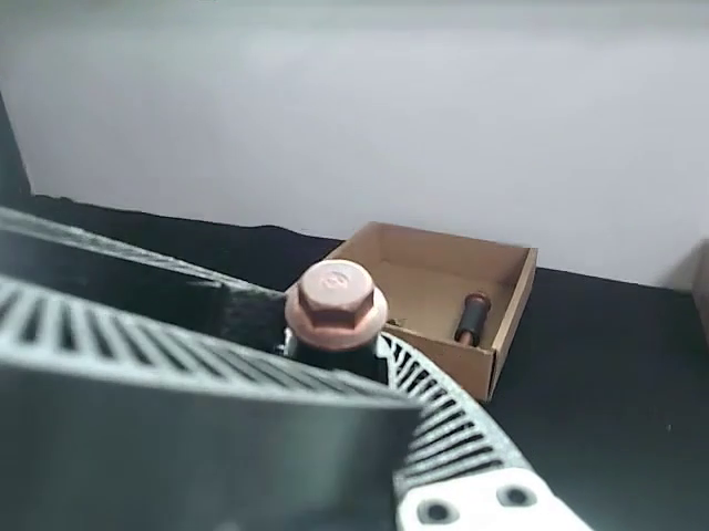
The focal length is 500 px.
Operator: Tell me the distance from the viewpoint to the spot at x=502, y=383.
a: 13.1 in
b: 8.6 in
c: 5.7 in
Robot: a
Operator: If I'm looking through this camera, how far away is the cardboard box at x=438, y=249?
a: 17.9 in
b: 31.0 in
Robot: a
Operator: Which one is more distant from the lens: the spot at x=203, y=195 or the spot at x=412, y=142?
a: the spot at x=203, y=195
b: the spot at x=412, y=142
Robot: a
Operator: is the spot at x=608, y=205 nearer to camera compared to the spot at x=290, y=146
a: Yes
b: No
Robot: a
